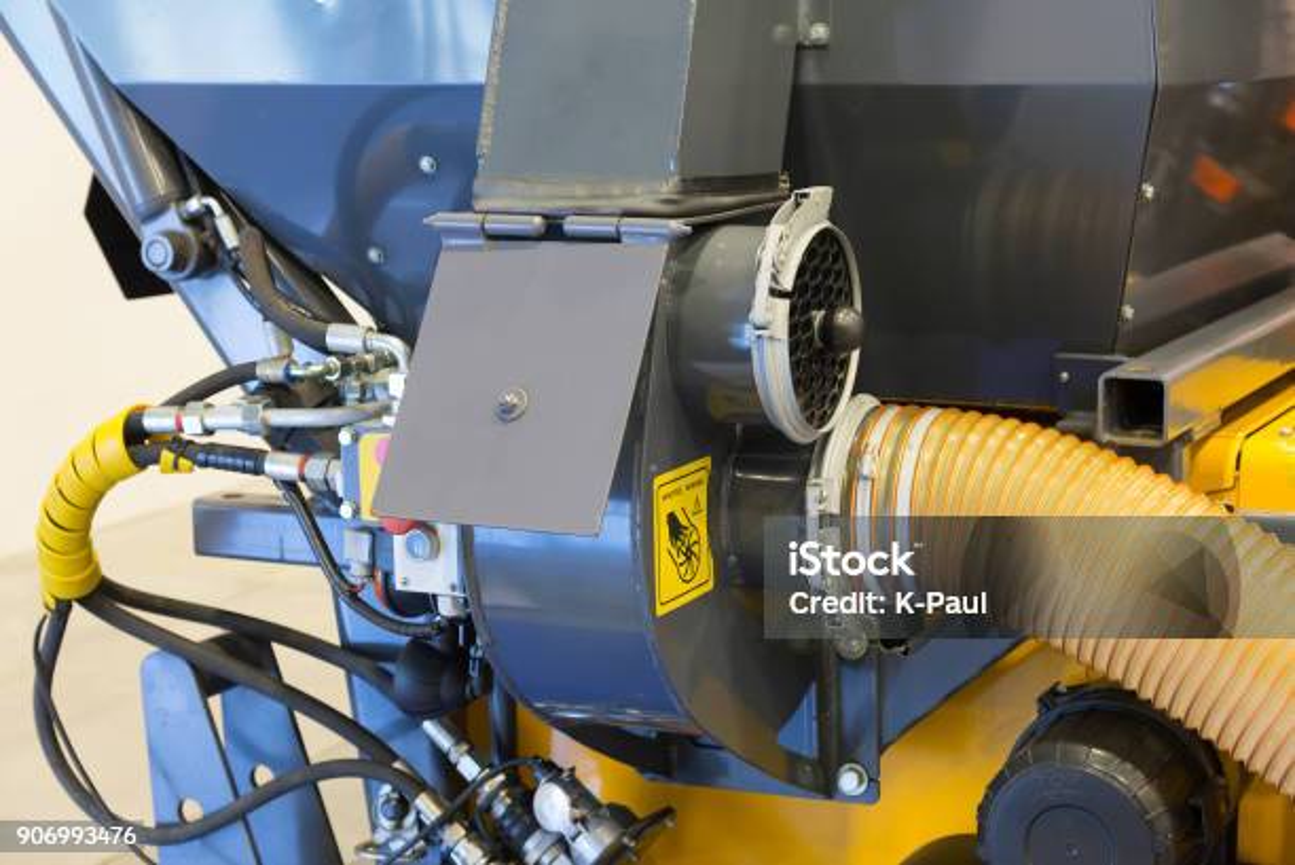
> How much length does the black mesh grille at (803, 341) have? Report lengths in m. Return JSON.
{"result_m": 0.13}
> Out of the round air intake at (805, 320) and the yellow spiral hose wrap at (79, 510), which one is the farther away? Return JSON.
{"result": "yellow spiral hose wrap"}
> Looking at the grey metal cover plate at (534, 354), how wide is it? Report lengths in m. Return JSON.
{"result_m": 0.15}
